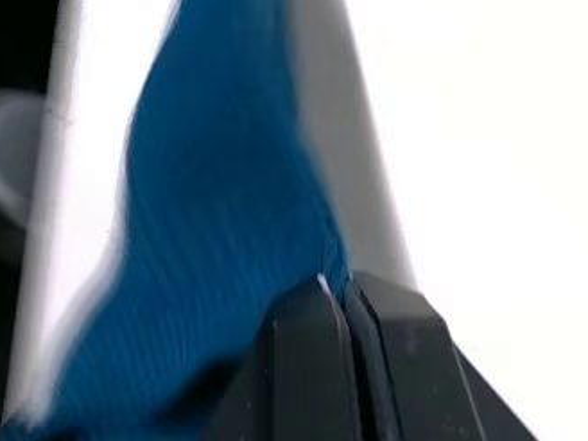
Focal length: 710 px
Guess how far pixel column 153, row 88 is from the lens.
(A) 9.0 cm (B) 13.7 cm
B

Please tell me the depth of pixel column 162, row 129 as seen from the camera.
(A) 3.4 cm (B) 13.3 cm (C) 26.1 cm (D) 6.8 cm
B

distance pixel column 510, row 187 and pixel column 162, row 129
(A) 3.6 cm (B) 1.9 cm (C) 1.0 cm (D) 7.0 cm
D

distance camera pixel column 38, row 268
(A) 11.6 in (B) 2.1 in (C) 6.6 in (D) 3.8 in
C

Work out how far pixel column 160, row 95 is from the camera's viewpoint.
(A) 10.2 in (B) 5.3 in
B

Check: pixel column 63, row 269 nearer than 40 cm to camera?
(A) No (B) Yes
B

